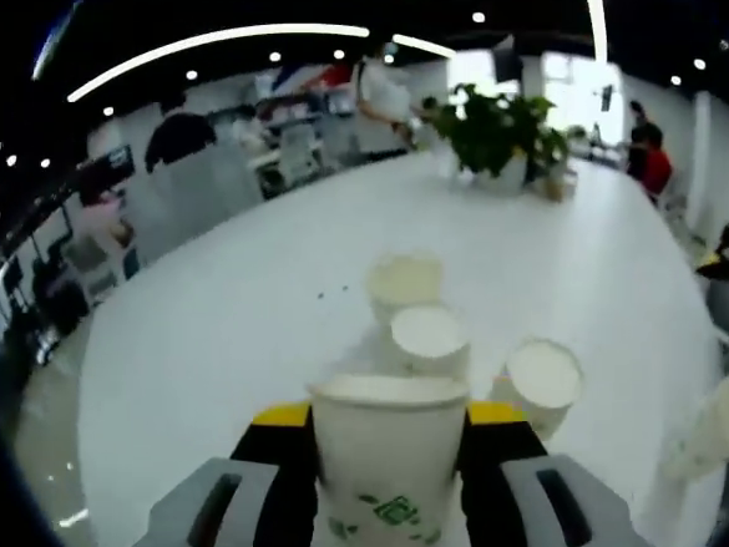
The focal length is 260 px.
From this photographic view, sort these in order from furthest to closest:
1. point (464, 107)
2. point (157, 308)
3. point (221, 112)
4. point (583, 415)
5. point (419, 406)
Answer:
point (221, 112) > point (464, 107) > point (157, 308) > point (583, 415) > point (419, 406)

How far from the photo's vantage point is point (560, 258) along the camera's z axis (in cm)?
34.6

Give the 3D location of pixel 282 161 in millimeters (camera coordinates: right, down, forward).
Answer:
(-798, -1082, 2314)

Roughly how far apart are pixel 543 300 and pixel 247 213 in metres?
0.814

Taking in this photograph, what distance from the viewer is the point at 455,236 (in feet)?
1.453

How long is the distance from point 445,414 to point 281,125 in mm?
5319

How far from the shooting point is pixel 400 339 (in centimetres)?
16.4

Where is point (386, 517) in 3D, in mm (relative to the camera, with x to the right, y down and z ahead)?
(6, 87, 64)

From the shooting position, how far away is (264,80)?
3763 millimetres

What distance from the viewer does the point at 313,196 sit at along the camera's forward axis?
78.8cm

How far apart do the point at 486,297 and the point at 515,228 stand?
0.228m

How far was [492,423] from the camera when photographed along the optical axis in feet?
0.252

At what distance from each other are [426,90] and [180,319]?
21.190 feet

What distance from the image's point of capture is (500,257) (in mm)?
371

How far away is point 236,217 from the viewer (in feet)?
2.532

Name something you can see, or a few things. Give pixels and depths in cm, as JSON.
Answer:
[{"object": "paper cup", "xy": [388, 464], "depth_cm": 7.0}, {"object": "bench", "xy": [241, 319], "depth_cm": 33.6}]

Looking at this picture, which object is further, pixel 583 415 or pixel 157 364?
pixel 157 364

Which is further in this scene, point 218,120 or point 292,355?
point 218,120
